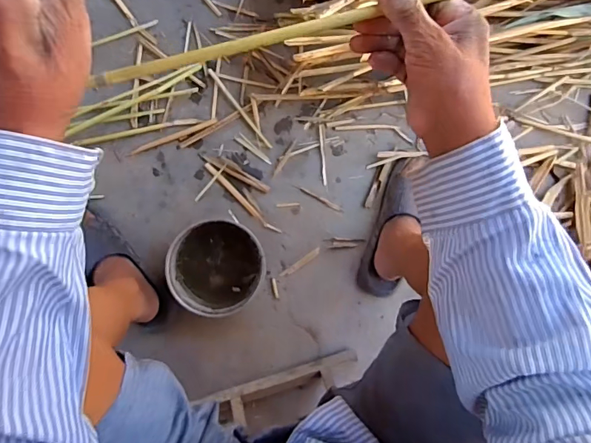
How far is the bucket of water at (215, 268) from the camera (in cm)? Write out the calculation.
Opposite edges: (164, 268), (265, 268)
Physical size: about 17.8 cm
Size in the image = 265 - 164 = 101 px
Focal length: about 440 px
Distance from the camera = focal length * physical size / size in the image = 440 * 17.8 / 101 = 77.5 cm
